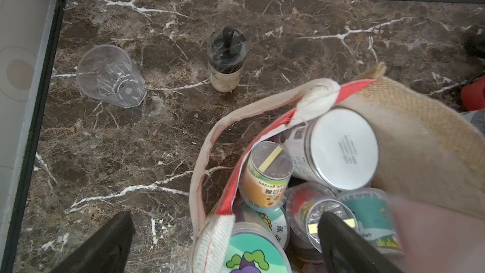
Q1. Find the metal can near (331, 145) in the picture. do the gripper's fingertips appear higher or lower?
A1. lower

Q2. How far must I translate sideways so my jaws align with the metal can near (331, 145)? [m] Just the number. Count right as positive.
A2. +0.11

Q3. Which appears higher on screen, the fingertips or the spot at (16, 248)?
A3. the fingertips

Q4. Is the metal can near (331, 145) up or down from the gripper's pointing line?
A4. down

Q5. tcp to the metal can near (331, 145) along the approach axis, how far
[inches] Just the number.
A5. 4

